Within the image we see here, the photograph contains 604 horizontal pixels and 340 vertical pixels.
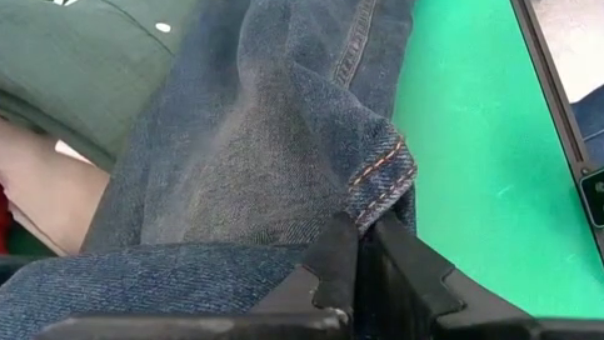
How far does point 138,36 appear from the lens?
1.080 ft

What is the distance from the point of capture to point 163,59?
1.075 feet

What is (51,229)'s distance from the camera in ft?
1.069

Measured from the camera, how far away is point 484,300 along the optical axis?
6.1 cm

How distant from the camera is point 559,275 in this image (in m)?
0.328

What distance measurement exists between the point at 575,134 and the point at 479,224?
0.433 feet

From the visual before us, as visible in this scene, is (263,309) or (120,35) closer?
(263,309)

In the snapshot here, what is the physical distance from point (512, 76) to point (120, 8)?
0.366 metres

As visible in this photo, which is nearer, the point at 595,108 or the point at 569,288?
the point at 569,288

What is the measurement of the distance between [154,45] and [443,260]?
31.6 cm

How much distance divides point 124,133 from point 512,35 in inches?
14.91

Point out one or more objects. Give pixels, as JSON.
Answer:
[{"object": "jeans", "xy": [283, 133]}]

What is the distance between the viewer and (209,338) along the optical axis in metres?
0.035

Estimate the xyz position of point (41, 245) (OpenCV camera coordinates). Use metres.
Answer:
(-0.241, 0.070, 0.379)

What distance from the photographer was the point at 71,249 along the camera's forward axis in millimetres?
326

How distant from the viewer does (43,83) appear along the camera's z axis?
30.1 centimetres

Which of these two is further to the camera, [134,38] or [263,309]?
[134,38]

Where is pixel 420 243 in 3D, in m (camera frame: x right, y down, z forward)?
(0.025, 0.015, 0.085)
